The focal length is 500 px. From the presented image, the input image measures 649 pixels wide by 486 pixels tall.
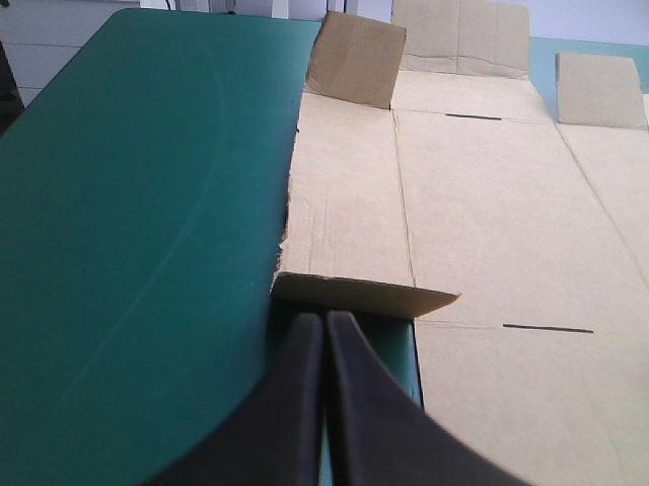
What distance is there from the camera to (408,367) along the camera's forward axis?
31.5 centimetres

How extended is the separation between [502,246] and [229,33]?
460 mm

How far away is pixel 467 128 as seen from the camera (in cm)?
54.5

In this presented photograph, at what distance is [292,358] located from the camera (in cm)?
9.3

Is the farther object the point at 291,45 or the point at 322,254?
the point at 291,45

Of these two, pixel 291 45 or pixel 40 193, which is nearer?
pixel 40 193

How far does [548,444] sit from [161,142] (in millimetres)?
386

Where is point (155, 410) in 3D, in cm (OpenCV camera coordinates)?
(-9.0, 10.6, 27.7)

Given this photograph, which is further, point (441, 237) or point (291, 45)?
point (291, 45)

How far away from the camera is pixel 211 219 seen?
1.303ft

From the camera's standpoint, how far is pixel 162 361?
0.300 m

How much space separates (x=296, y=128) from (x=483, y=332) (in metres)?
0.276

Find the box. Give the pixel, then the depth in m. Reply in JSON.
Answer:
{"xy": [487, 203], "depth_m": 0.449}

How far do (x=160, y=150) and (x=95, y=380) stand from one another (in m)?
0.231

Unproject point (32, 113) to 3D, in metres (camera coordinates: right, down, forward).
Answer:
(-0.272, -0.099, 0.480)

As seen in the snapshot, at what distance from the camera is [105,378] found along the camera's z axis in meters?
0.288

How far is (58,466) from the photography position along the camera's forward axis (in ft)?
0.824

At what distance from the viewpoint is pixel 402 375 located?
0.310m
